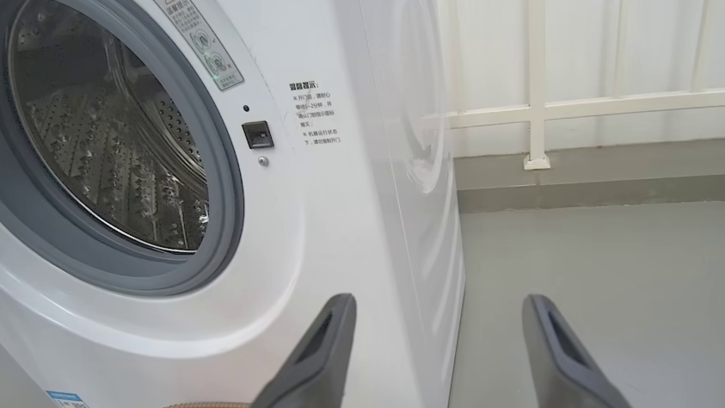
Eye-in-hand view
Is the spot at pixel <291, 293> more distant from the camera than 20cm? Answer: Yes.
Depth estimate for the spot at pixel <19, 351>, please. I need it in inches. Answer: About 24.9in.
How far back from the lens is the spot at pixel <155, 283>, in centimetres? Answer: About 51.0cm.
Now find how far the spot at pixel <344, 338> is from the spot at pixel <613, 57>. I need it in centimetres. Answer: About 126.6cm.
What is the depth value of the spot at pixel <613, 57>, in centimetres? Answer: About 109.0cm.
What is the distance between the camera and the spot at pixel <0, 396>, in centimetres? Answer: About 94.1cm.
